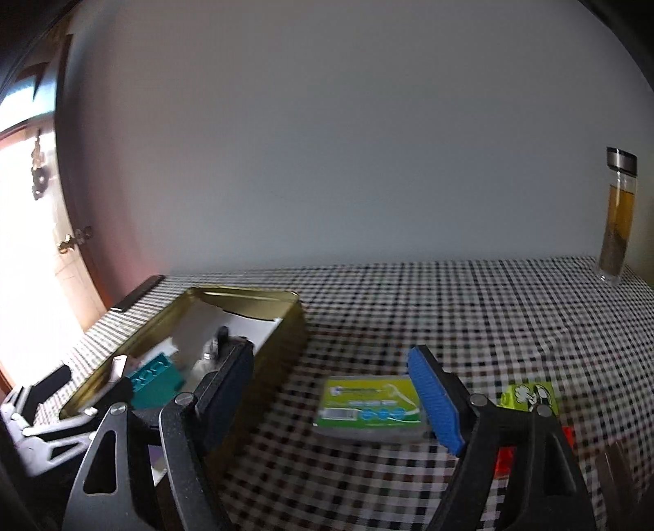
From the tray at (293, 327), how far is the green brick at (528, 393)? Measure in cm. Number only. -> 21.3
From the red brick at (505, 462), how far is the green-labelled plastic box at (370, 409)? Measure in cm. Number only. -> 10.3
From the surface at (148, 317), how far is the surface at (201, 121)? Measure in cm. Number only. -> 38.2
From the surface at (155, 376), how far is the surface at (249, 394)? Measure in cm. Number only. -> 9.8
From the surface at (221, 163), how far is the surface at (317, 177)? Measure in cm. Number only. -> 19.0
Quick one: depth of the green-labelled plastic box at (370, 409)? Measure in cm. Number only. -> 15.5
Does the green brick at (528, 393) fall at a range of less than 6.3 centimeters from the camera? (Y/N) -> N
